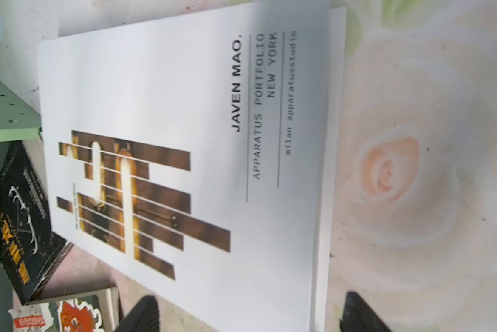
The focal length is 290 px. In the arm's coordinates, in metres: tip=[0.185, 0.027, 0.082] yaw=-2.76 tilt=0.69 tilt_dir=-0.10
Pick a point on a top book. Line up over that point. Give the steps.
Top book: at (189, 108)
Where the gripper would land: (302, 245)
Error right in the image: about -0.072 m
Error up in the image: about 0.056 m
Image right, in the arm's axes = (cos(yaw), sin(yaw)) = (cos(-2.76), sin(-2.76)) = (-0.928, -0.372)
Image up, in the arm's axes = (-sin(yaw), cos(yaw)) = (0.372, -0.928)
Move = error right * image right + error up * image up = -0.072 * (-0.928, -0.372) + 0.056 * (0.372, -0.928) = (0.088, -0.025) m
Target = tip + move = (0.185, 0.027) + (0.088, -0.025) = (0.273, 0.002) m
Distance to move = sqrt(0.088^2 + (-0.025)^2) = 0.091 m
Lined up before moving (within 0.02 m)? 0.091 >= 0.02, so no
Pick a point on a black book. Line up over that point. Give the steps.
Black book: at (30, 250)
Where the gripper would land: (302, 245)
Error right in the image: about -0.378 m
Error up in the image: about -0.124 m
Image right, in the arm's axes = (cos(yaw), sin(yaw)) = (cos(-2.76), sin(-2.76)) = (-0.928, -0.372)
Image up, in the arm's axes = (-sin(yaw), cos(yaw)) = (0.372, -0.928)
Move = error right * image right + error up * image up = -0.378 * (-0.928, -0.372) + (-0.124) * (0.372, -0.928) = (0.305, 0.256) m
Target = tip + move = (0.185, 0.027) + (0.305, 0.256) = (0.490, 0.283) m
Distance to move = sqrt(0.305^2 + 0.256^2) = 0.398 m
Lined up before moving (within 0.02 m)? 0.398 >= 0.02, so no
